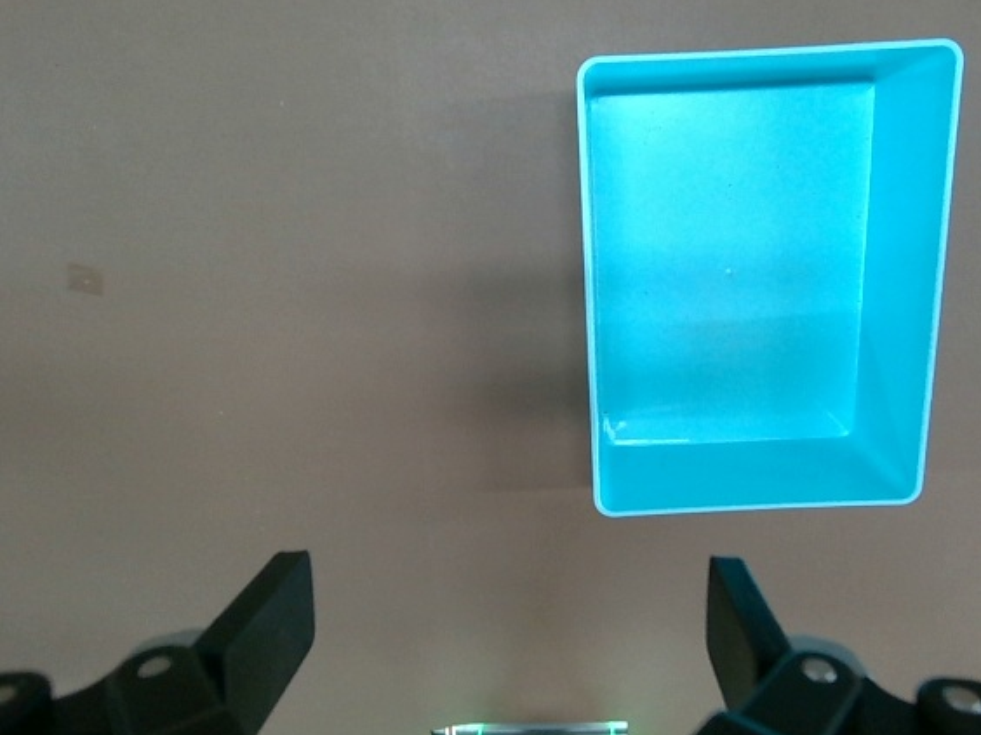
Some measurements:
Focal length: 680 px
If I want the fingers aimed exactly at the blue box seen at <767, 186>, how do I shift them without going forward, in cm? 18.0 to the right / 13.0 up
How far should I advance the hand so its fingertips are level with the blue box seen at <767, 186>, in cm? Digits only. 39.0
